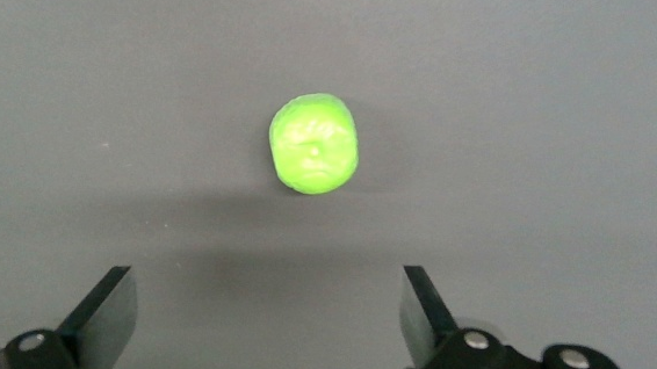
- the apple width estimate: 6 cm
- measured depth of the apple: 30 cm
